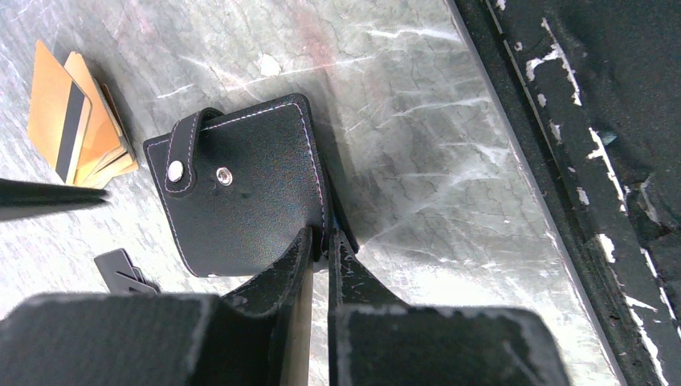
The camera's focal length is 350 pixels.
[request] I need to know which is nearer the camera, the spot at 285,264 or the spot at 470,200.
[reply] spot at 285,264
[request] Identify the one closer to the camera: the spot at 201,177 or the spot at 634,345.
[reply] spot at 634,345
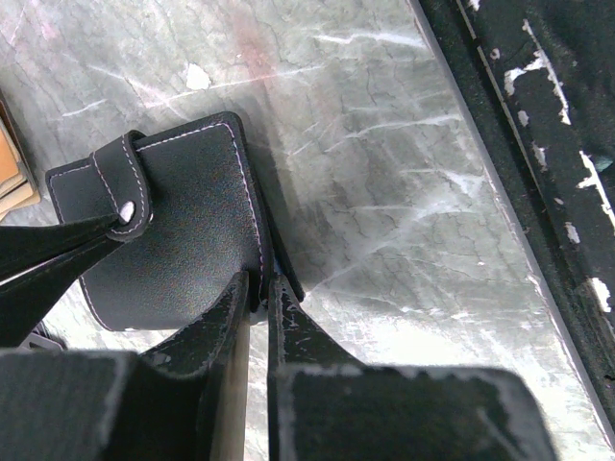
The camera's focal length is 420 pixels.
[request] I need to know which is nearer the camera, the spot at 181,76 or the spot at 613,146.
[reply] spot at 613,146
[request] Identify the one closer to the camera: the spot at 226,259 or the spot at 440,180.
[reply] spot at 440,180
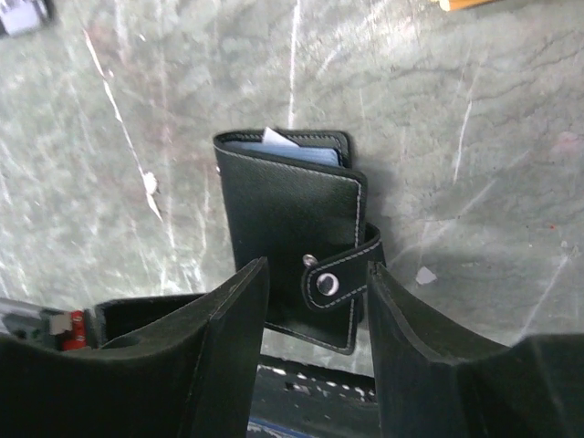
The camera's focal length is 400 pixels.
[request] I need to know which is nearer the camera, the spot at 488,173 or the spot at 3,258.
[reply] spot at 488,173
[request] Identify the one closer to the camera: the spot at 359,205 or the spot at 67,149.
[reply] spot at 359,205
